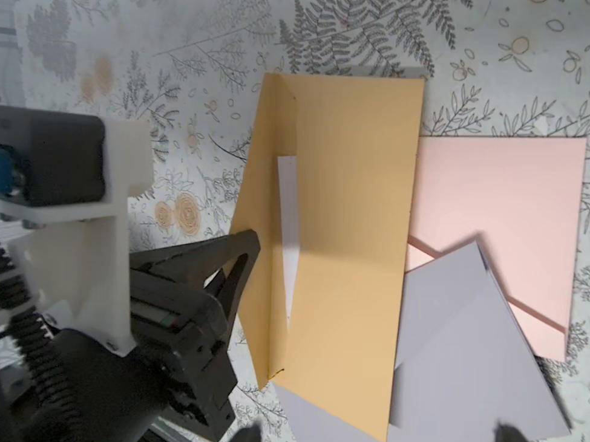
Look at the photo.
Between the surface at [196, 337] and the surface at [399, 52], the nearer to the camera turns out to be the surface at [196, 337].
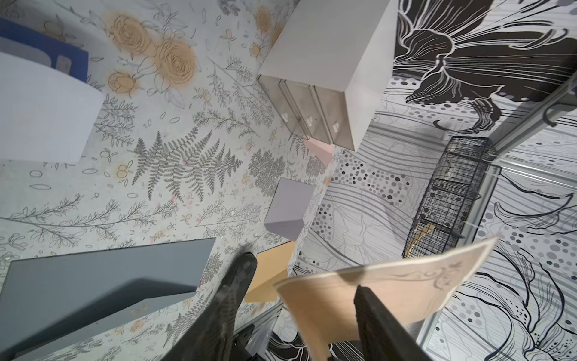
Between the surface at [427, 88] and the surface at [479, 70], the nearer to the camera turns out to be the surface at [479, 70].
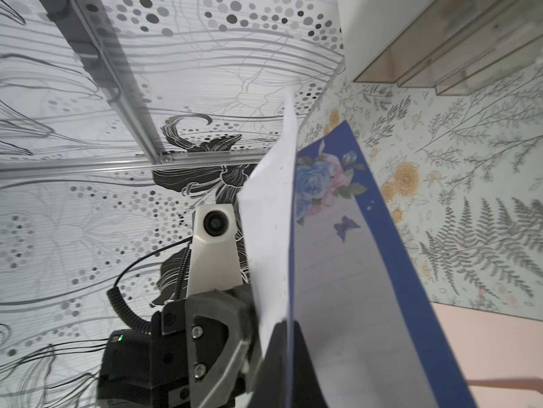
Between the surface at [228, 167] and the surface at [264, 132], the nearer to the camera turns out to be the surface at [264, 132].
